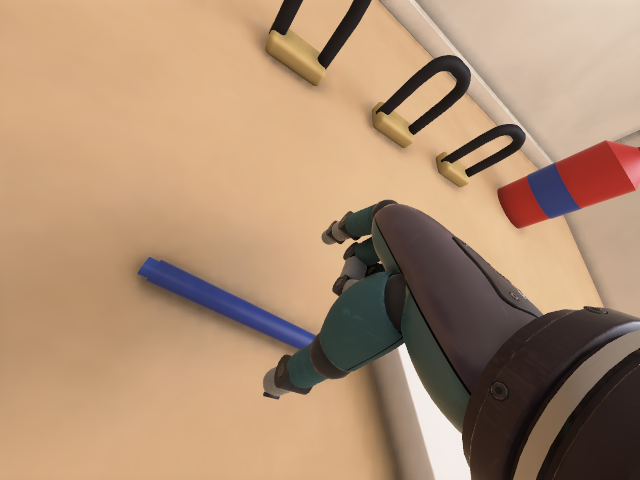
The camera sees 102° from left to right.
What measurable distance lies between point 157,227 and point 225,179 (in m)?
0.09

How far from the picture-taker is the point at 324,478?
23.6 centimetres

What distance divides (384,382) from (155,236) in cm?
27.6

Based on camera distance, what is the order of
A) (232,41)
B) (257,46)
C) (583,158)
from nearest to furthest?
(232,41)
(257,46)
(583,158)

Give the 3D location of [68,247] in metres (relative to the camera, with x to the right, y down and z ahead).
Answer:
(-0.183, 0.005, 0.189)

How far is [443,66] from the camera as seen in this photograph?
0.42m

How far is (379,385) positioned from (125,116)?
1.249 feet

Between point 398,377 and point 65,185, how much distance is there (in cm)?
34.5

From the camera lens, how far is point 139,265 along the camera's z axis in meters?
0.21

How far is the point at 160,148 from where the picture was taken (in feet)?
0.83

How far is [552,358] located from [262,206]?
0.914ft

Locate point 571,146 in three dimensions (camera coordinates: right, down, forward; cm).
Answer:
(133.5, -49.6, 137.9)

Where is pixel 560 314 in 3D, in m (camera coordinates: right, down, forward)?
(0.060, 0.018, 0.064)

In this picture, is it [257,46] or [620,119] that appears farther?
[620,119]

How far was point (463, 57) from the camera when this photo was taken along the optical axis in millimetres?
1005

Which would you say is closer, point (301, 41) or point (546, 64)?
point (301, 41)

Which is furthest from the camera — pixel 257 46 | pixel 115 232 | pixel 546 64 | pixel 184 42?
pixel 546 64

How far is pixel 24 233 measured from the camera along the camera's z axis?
178 millimetres

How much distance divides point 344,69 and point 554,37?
976 millimetres

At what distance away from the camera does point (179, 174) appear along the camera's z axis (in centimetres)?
25.5

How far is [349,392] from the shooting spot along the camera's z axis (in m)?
0.28

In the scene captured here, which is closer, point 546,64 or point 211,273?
point 211,273

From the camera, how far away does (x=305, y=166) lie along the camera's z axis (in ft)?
1.20
